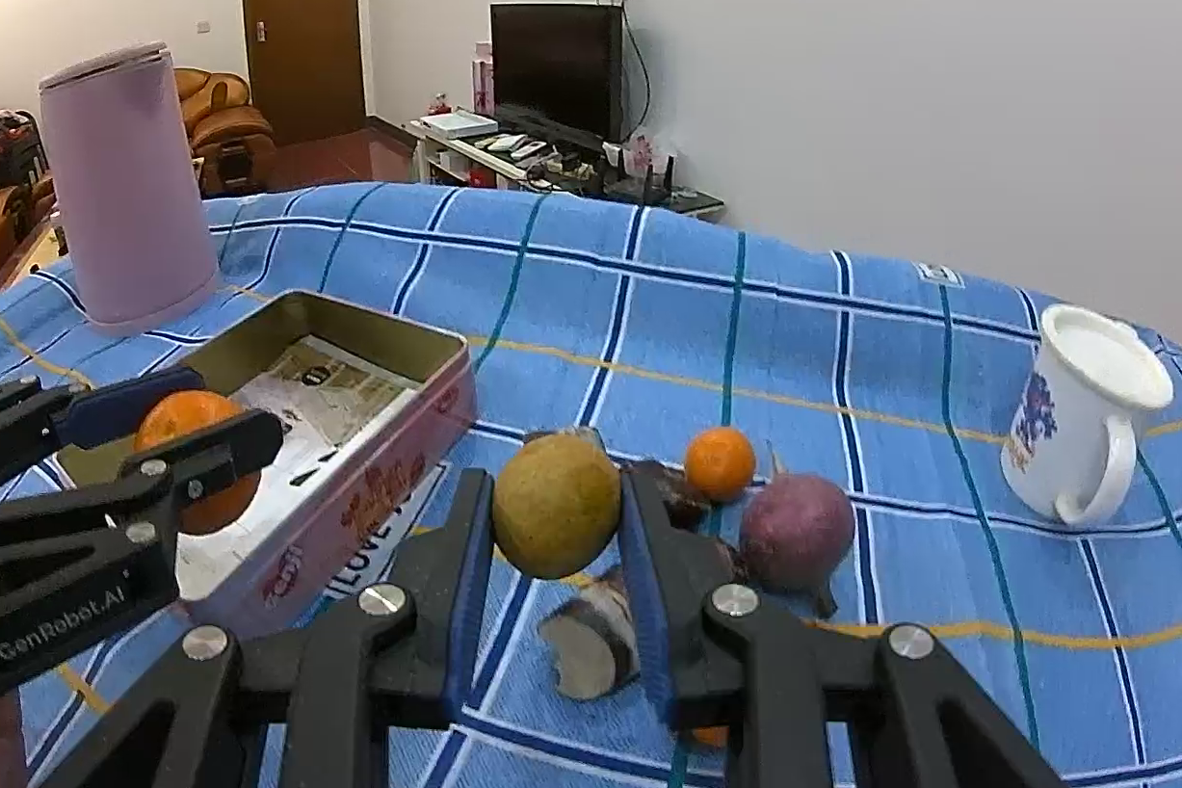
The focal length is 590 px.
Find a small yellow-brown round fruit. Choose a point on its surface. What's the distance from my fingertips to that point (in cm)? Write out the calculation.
Where the fingertips would meet: pixel (556, 498), depth: about 12.9 cm
Small yellow-brown round fruit: pixel (557, 490), depth: about 10.6 cm
Forward = object depth - fingertip depth = 10.6 - 12.9 = -2.3 cm
Right of the fingertips: about 0.0 cm
Down from the fingertips: about -0.8 cm
Distance = sqrt(forward^2 + right^2 + down^2) = sqrt((-2.3)^2 + 0.0^2 + (-0.8)^2) = 2.4 cm
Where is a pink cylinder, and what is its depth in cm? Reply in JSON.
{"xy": [118, 151], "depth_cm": 34.5}
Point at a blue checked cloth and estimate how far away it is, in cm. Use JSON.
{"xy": [573, 329], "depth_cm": 40.2}
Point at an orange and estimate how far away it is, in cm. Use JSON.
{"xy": [183, 412], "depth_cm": 15.9}
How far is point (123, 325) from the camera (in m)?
0.400
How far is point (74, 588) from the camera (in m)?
0.079
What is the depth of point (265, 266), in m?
0.479
